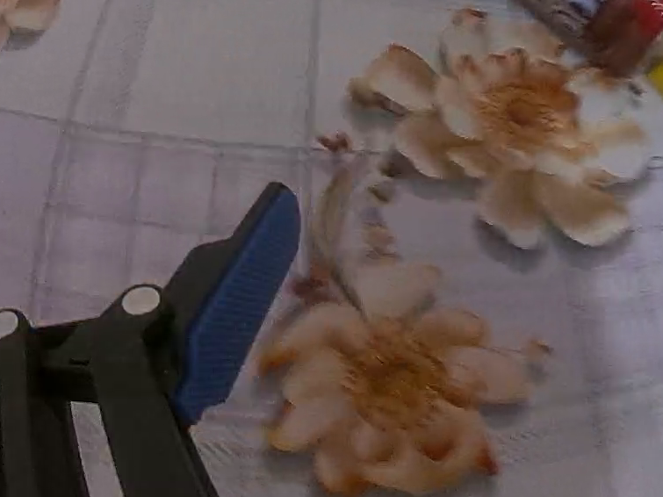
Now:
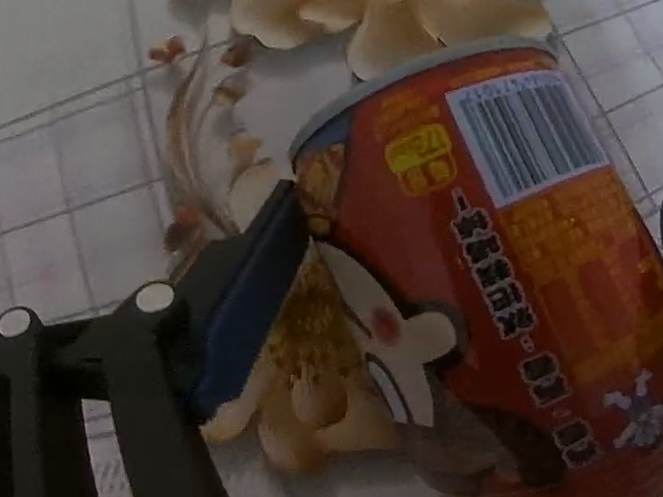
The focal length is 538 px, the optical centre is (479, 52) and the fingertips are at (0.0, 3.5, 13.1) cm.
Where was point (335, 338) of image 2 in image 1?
[407, 401]
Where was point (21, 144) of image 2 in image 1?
[178, 159]
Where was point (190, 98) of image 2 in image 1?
[345, 186]
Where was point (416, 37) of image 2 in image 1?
[531, 202]
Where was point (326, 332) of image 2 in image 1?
[402, 395]
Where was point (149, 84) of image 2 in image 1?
[312, 162]
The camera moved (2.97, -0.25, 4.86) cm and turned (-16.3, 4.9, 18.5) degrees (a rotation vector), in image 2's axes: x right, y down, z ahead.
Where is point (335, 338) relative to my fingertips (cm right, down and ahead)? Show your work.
Match in image 1: (407, 401)
Lens distortion: too large to triangulate
Estimated depth: about 11.9 cm
Right of the camera: about -3.6 cm
Down from the camera: about 7.2 cm
Offset = (right, down, depth) - fingertips = (-3.6, 7.2, 11.9) - (0.0, 3.5, 13.1) = (-3.6, 3.7, -1.2) cm
Between the fingers? no
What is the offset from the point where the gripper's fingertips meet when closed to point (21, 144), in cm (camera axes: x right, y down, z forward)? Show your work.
Match in image 1: (178, 159)
Lens distortion: too large to triangulate
Estimated depth: about 12.0 cm
Right of the camera: about -14.2 cm
Down from the camera: about 2.9 cm
Offset = (right, down, depth) - fingertips = (-14.2, 2.9, 12.0) - (0.0, 3.5, 13.1) = (-14.2, -0.6, -1.1) cm
Between the fingers? no
